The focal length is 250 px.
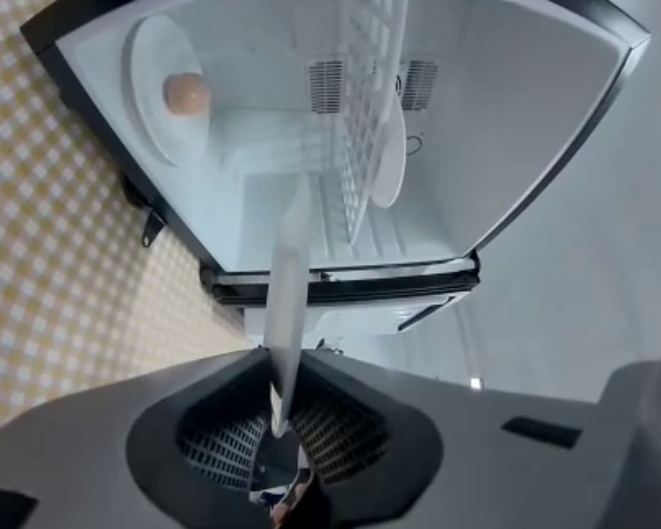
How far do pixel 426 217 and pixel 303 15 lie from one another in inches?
14.78

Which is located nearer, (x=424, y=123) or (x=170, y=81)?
(x=170, y=81)

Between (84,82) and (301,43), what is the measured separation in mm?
274

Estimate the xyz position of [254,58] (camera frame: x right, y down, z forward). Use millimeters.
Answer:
(-91, -279, 253)

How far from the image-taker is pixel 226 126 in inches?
13.75

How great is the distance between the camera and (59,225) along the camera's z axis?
0.123 m

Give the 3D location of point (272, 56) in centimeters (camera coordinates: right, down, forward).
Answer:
(-6.7, -28.1, 25.7)

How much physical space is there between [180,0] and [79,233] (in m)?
0.200

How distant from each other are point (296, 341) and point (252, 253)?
33.3 centimetres

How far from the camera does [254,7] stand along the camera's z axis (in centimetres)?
19.0

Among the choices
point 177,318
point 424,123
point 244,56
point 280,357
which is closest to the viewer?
point 280,357

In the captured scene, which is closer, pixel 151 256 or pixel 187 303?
pixel 151 256

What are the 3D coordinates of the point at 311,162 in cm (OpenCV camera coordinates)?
(-3.2, -20.0, 46.3)

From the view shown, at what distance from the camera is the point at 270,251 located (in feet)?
1.356

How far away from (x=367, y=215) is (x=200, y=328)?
0.355 metres

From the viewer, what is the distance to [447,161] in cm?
40.7

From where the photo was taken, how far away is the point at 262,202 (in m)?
0.443

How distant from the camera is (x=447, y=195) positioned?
0.429 metres

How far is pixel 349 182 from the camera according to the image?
1.278 feet

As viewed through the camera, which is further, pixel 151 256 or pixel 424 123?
pixel 424 123

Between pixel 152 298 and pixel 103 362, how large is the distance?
102 millimetres

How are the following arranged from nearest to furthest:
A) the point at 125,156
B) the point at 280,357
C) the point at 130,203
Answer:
the point at 280,357
the point at 125,156
the point at 130,203

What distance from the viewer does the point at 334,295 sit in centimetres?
41.6
